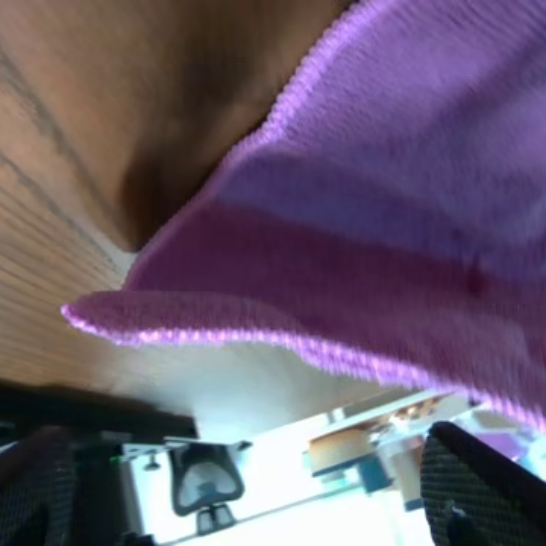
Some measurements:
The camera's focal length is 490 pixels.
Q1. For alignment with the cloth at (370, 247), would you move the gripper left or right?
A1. right

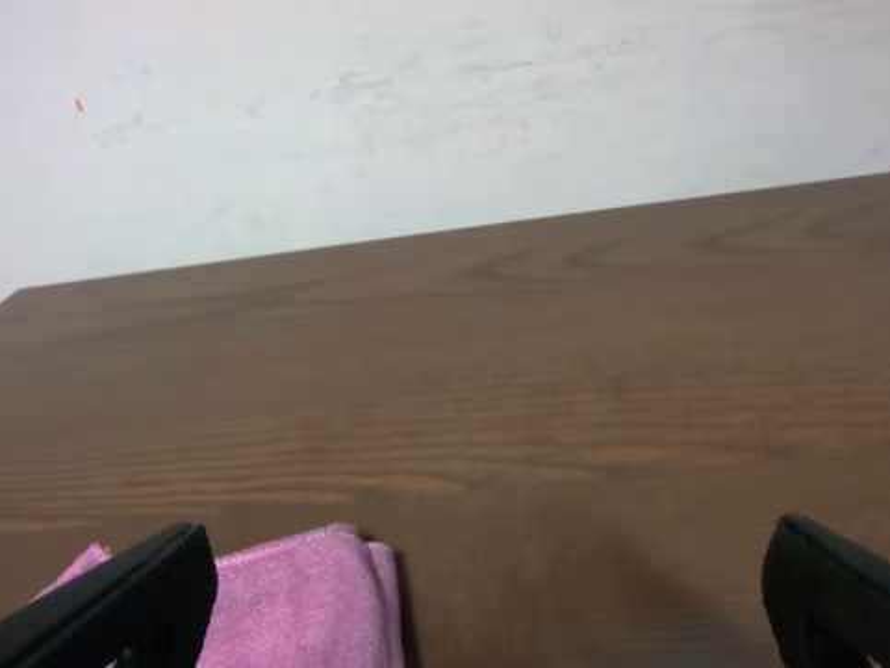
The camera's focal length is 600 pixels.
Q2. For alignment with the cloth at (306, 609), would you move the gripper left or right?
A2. left

